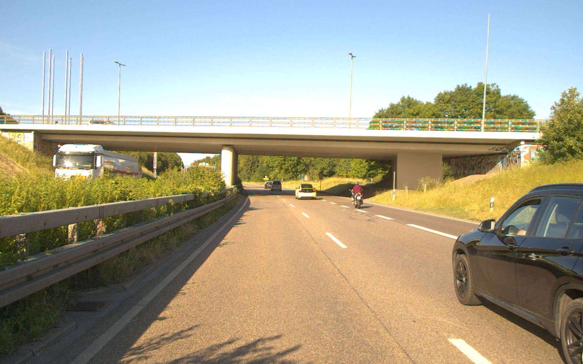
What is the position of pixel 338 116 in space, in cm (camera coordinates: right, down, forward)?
(440, -589, 5029)

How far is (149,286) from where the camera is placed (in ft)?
25.8

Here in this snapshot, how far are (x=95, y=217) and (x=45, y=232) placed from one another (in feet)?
2.36

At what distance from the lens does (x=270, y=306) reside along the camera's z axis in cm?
669

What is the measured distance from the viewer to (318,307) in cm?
652

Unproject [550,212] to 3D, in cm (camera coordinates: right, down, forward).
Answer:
(250, 28, 516)

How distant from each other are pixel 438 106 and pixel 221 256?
7132cm

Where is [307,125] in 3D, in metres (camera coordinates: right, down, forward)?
(1.54, -5.17, 51.23)

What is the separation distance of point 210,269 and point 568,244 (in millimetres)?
6295

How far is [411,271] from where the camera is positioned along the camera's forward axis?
30.5ft

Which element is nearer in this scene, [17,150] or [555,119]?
[555,119]

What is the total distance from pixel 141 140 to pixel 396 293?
56948mm

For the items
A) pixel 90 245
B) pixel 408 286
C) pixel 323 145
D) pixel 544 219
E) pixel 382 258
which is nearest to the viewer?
pixel 544 219

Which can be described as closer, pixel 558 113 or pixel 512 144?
pixel 558 113

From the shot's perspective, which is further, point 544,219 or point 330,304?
point 330,304

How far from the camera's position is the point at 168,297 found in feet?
23.4

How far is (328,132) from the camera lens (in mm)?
50395

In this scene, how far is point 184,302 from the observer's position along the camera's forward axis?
681 cm

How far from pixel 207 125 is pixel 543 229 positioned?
169ft

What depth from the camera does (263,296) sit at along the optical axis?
721cm

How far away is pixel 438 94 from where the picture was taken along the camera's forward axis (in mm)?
77323

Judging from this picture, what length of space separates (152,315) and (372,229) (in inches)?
504

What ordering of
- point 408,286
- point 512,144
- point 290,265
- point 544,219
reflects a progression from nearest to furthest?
point 544,219 → point 408,286 → point 290,265 → point 512,144
